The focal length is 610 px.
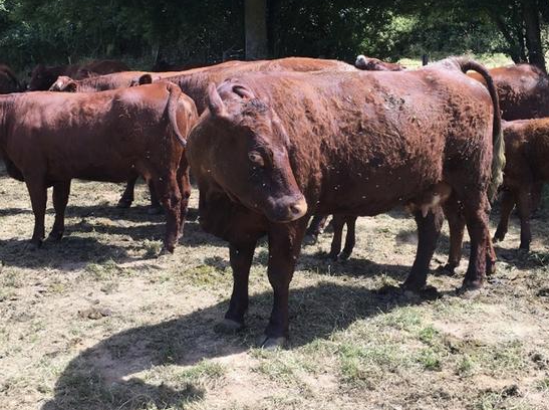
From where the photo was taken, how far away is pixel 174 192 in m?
6.90

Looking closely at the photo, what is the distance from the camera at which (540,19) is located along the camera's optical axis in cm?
1421

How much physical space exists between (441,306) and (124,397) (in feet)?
9.03

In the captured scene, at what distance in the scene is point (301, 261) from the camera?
6.58 meters

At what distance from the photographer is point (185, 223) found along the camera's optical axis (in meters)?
8.24

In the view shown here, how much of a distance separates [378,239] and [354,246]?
1.36 ft

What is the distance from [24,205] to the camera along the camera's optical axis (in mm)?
9264

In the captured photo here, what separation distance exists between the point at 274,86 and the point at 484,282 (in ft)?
9.10

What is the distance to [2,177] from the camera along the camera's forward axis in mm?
11357

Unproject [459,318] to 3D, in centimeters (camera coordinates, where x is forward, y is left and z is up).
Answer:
(512, -153, -93)

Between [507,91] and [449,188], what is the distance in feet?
16.3

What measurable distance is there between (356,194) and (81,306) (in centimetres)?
263

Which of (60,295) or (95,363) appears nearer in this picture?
(95,363)

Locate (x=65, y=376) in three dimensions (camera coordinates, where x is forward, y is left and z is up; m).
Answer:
(4.28, 1.43, -1.17)

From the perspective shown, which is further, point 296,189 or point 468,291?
point 468,291

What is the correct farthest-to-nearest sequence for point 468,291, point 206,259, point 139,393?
point 206,259
point 468,291
point 139,393

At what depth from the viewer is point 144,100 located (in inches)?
268

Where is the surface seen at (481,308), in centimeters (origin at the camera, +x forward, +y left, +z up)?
(531, -178, -88)

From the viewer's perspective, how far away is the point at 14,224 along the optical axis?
820 centimetres

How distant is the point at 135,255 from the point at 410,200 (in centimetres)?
318

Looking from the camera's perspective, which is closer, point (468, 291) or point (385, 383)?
point (385, 383)

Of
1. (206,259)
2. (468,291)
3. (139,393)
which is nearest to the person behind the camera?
(139,393)

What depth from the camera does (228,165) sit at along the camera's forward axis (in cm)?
407
